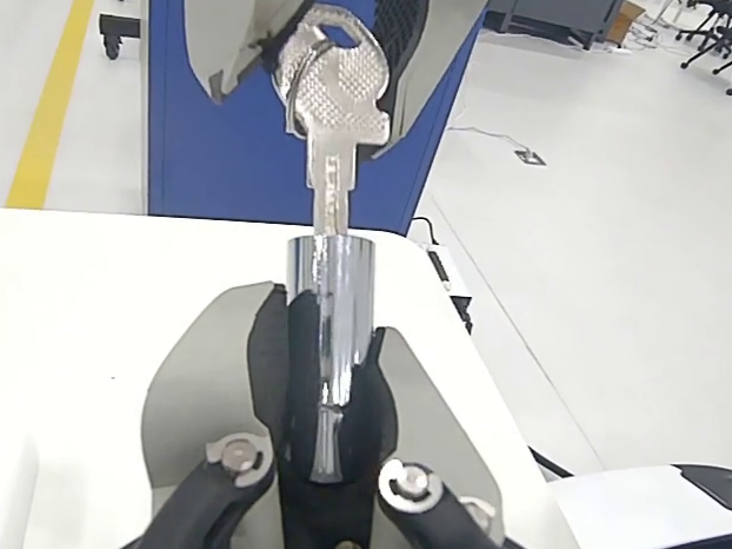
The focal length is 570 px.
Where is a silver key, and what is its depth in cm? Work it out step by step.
Position in the image: (331, 85)
Opposite edges: (288, 130), (376, 106)
Span in pixels = √((376 - 288)² + (130 - 106)²) = 91 px
Real span ≈ 1.9 cm
Depth = focal length · real span / span in pixels = 570 · 1.9 / 91 = 11.9 cm
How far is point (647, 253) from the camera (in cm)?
225.7
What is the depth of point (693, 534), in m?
0.744
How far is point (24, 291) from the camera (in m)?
0.497
